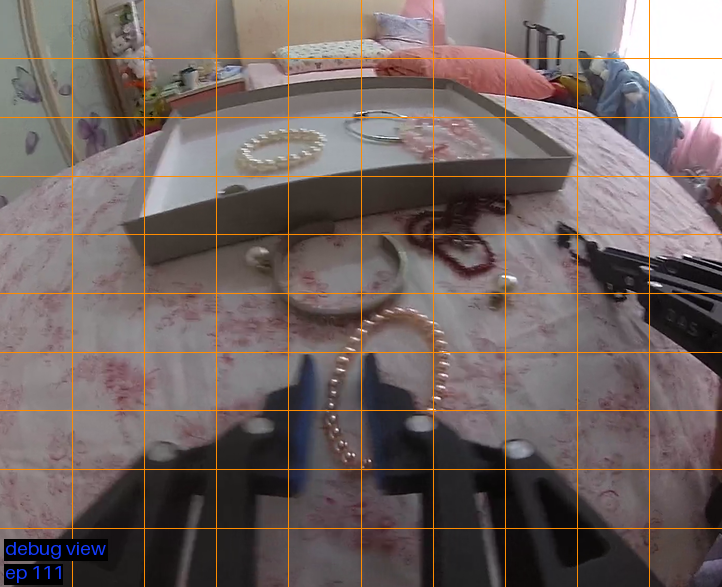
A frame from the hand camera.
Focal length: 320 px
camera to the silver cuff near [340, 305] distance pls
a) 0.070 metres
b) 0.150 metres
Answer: b
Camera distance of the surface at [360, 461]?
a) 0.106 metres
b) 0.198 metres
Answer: a
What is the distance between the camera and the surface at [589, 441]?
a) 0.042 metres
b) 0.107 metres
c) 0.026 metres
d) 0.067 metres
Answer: b
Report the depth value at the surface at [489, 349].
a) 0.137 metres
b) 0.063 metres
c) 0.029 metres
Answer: a
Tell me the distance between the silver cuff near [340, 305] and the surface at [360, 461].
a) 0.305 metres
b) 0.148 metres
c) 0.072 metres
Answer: c
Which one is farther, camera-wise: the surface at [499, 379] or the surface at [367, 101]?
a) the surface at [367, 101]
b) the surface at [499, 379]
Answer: a
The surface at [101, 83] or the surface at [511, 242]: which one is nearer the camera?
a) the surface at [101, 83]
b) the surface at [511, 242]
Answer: b
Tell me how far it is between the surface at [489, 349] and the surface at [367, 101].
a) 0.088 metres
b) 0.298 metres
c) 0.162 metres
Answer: b
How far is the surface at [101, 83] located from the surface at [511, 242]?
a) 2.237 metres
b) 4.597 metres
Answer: a
